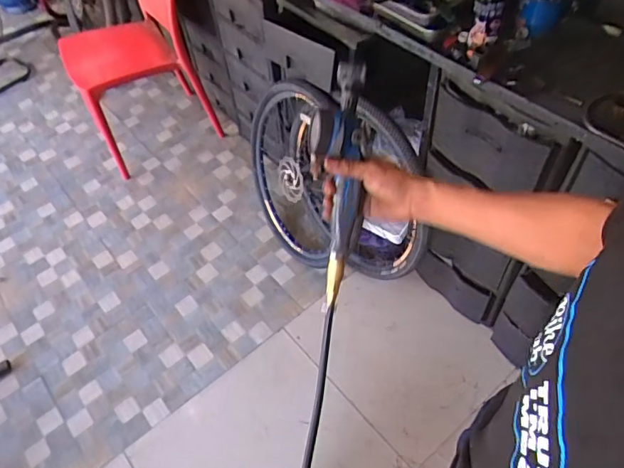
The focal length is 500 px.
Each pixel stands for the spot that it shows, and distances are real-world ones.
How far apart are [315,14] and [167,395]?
1.251m

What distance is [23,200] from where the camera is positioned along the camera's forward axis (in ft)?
7.043

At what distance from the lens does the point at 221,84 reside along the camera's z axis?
7.421 ft

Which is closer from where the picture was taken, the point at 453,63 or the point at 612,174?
the point at 612,174

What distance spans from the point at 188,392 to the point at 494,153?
1.153 metres

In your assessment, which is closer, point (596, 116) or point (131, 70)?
point (596, 116)

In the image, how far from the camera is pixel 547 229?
548 millimetres

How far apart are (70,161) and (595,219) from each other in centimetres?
230.3

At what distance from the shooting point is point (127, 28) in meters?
2.087

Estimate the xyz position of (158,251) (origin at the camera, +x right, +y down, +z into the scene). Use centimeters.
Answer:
(-59.4, 6.7, 192.9)

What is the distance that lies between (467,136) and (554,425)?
95.4 cm

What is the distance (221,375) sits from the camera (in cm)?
162.6

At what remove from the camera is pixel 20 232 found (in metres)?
2.040

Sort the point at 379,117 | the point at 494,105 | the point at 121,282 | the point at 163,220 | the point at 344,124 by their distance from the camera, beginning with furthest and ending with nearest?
the point at 163,220 → the point at 121,282 → the point at 379,117 → the point at 494,105 → the point at 344,124

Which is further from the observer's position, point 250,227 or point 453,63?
point 250,227

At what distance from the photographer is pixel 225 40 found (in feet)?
6.207

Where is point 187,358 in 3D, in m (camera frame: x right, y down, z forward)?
(-0.402, 0.401, 1.611)

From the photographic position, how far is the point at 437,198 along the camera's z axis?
0.619 meters

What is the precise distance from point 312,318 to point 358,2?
0.984 m

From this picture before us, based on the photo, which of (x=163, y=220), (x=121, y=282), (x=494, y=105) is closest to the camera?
(x=494, y=105)

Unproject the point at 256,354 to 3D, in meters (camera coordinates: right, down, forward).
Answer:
(-0.184, 0.400, 1.653)

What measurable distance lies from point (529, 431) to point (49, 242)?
6.772 ft

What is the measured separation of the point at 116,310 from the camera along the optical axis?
1.789 m
